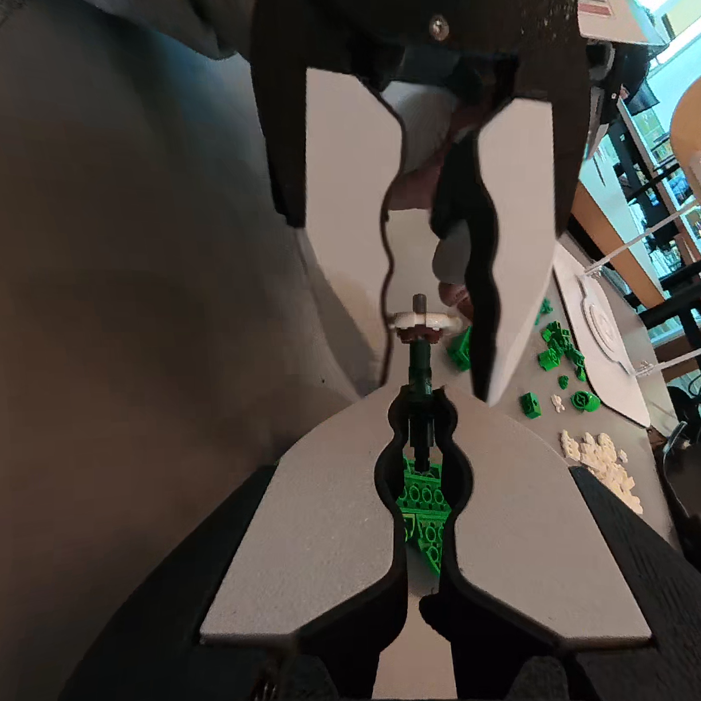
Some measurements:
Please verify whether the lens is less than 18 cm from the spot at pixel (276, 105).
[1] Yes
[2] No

1

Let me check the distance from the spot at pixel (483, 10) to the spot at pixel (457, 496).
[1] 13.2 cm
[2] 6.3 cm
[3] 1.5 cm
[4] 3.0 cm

1

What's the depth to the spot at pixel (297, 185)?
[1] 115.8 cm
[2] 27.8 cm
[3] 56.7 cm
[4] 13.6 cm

4

